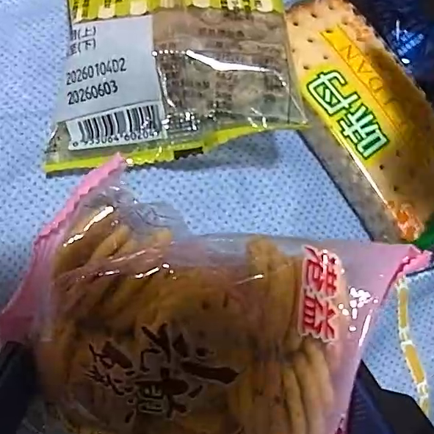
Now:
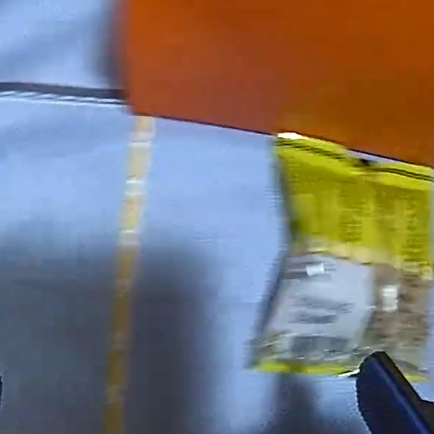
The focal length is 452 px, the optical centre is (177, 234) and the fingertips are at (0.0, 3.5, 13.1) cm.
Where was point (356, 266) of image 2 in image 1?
[127, 20]
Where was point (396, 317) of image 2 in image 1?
[203, 62]
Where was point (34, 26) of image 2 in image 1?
out of view
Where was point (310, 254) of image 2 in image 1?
[73, 28]
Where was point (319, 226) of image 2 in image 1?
[86, 1]
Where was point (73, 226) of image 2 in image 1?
out of view
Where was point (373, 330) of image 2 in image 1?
[175, 84]
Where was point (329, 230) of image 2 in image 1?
[95, 0]
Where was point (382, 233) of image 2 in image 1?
out of view
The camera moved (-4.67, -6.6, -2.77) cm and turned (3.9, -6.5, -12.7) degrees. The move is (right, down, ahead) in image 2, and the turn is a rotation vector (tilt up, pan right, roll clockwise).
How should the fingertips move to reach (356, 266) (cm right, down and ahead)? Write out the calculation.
In image 1: (127, 20)
Lens distortion: large, but it mostly cancels out here
Without the rotation = (127, 20) rotated by (-3.9, 6.5, 12.7) degrees = (222, 56)
Shift in y = 56 − 266 = -210 px
Pixels from centre = 56 − 234 = -178 px
Depth = (focal length × move down − pixels from centre × move ahead) / shift = (452 × (-6.6) − (-178) × (-2.77)) / (-210) = (-2983.2 − 493.06) / (-210) = -3476.26 / (-210) = 16.6 cm
Right of the camera ≈ 6.9 cm
Down from the camera ≈ 1.2 cm
Offset = (right, down, depth) − fingertips = (6.9, 1.2, 16.6) − (0.0, 3.5, 13.1) = (6.9, -2.3, 3.5) cm
Would the fingertips close on that exact spot? no
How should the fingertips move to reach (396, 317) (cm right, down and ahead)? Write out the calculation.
In image 1: (203, 62)
Lens distortion: large, but it mostly cancels out here
Without the rotation = (203, 62) rotated by (-3.9, 6.5, 12.7) degrees = (287, 109)
Shift in y = 109 − 317 = -208 px
Pixels from centre = 109 − 234 = -125 px
Depth = (focal length × move down − pixels from centre × move ahead) / shift = (452 × (-6.6) − (-125) × (-2.77)) / (-208) = (-2983.2 − 346.25) / (-208) = -3329.45 / (-208) = 16.0 cm
Right of the camera ≈ 8.6 cm
Down from the camera ≈ 3.2 cm
Offset = (right, down, depth) − fingertips = (8.6, 3.2, 16.0) − (0.0, 3.5, 13.1) = (8.6, -0.3, 2.9) cm
Would the fingertips close on that exact spot? no
